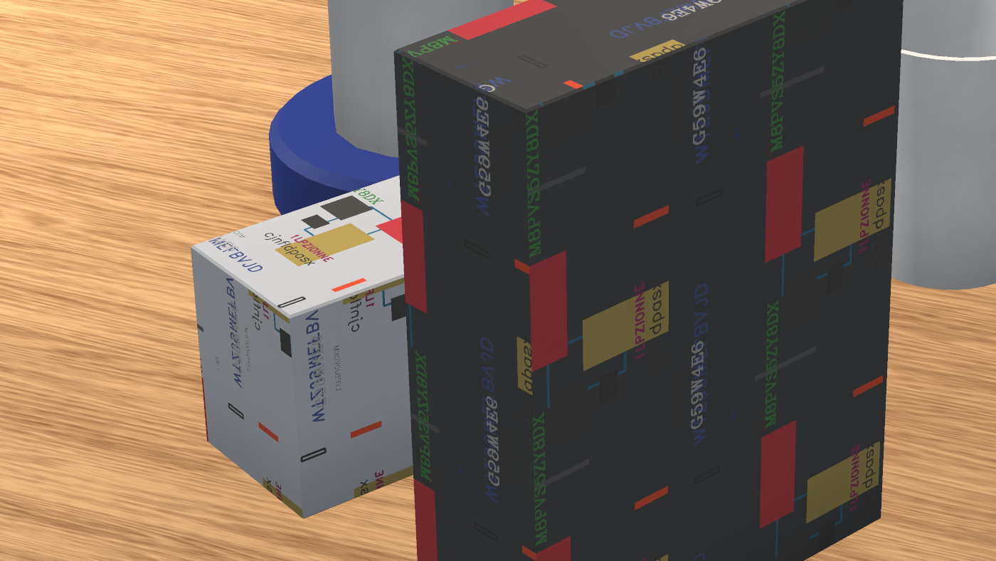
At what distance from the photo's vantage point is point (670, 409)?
92.1 cm

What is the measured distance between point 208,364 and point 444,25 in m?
0.192

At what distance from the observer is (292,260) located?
1.023 meters

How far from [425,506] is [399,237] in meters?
0.129

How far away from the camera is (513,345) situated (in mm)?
874

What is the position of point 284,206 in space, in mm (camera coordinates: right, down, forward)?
(-87, -30, 1215)

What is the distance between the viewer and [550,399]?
2.891ft

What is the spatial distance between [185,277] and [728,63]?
0.366 m

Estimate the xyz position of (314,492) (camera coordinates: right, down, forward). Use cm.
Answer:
(-6.4, 7.3, 102.6)

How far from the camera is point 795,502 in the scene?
982mm

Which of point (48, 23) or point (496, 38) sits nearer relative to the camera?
point (496, 38)

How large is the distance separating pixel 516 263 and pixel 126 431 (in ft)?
0.890

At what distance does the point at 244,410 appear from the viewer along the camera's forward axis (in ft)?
3.412

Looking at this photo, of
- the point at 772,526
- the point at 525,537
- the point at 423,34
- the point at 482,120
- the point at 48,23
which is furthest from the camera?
the point at 48,23

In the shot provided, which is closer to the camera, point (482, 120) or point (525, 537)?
point (482, 120)

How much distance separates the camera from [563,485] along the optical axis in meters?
0.899

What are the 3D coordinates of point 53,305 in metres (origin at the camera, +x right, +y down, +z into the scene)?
(-0.175, 0.010, 1.168)

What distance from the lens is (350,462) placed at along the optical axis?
103.1 cm

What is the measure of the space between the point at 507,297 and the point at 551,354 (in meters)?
0.022

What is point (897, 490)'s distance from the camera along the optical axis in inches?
40.76

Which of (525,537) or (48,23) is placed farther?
(48,23)

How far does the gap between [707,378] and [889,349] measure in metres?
0.210

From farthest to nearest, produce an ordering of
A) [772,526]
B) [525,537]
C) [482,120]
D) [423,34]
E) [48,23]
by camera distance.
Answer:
[48,23], [423,34], [772,526], [525,537], [482,120]
